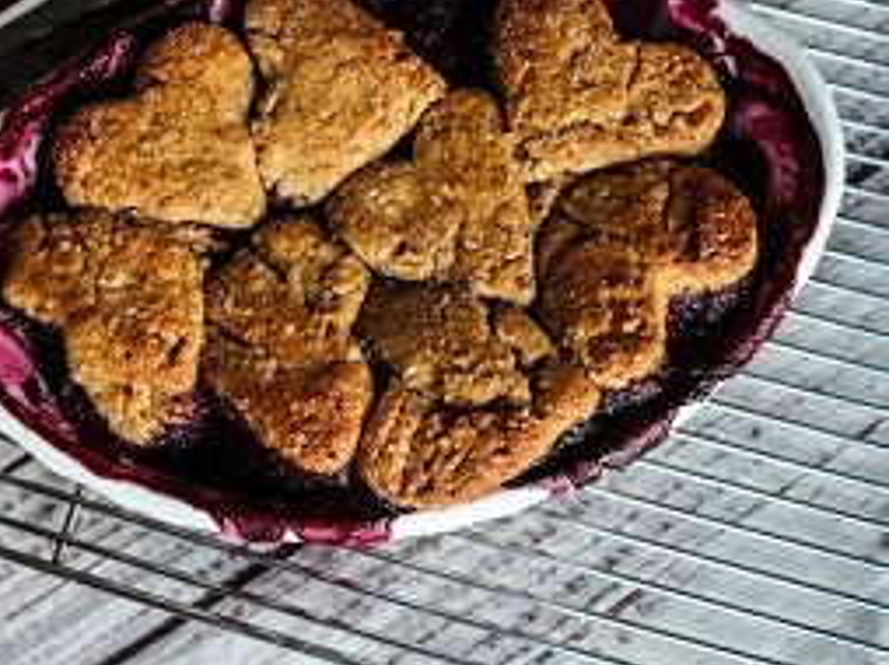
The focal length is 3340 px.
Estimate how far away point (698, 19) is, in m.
0.755
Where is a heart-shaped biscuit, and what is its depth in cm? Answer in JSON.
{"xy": [292, 344], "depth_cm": 73.1}
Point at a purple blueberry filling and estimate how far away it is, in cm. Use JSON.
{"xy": [456, 50], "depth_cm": 77.0}
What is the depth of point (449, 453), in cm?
71.4
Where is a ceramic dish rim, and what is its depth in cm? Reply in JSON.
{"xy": [407, 519], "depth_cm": 71.3}
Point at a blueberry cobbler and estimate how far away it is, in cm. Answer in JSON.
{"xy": [383, 236], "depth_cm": 74.3}
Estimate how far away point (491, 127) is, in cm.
75.1
